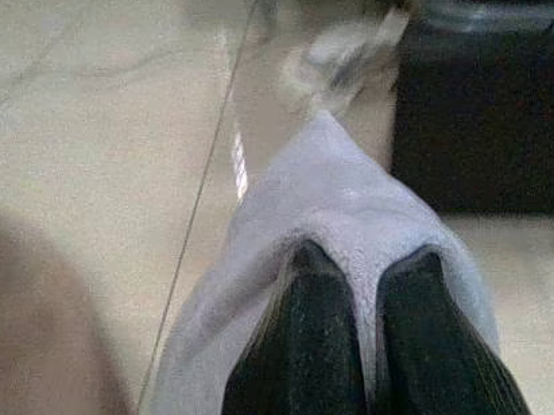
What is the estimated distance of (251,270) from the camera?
11.4 centimetres

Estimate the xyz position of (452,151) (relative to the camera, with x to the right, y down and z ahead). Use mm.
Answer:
(271, -86, 840)

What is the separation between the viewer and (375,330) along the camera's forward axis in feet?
0.233

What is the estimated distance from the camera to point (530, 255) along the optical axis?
0.811 meters

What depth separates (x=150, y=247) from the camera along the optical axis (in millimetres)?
894

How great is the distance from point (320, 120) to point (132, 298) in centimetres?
66.0

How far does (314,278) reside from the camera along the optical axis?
76 mm

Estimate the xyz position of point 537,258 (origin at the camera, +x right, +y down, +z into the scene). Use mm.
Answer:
(389, 76, 806)

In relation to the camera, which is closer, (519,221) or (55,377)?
(55,377)

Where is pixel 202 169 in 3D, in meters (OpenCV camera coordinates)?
(-0.135, -0.070, 1.023)

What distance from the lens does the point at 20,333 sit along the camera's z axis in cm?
34.0

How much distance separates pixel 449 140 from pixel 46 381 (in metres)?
0.673

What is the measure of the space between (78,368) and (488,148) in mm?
689

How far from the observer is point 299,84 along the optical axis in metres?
1.199

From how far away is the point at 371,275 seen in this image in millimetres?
78

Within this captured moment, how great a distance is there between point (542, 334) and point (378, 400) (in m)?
0.753

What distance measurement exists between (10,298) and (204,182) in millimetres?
643

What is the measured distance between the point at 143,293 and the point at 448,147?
1.674 ft

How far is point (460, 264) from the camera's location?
0.086 meters
